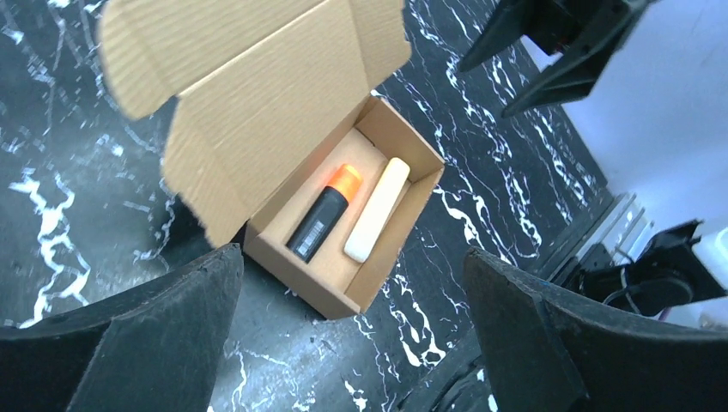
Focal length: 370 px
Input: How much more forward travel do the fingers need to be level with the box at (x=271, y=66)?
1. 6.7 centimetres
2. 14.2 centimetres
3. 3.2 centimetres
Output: 2
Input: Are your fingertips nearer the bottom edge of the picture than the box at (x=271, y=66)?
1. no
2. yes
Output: 2
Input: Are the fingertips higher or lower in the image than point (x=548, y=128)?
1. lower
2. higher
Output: 1
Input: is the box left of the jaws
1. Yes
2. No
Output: 1
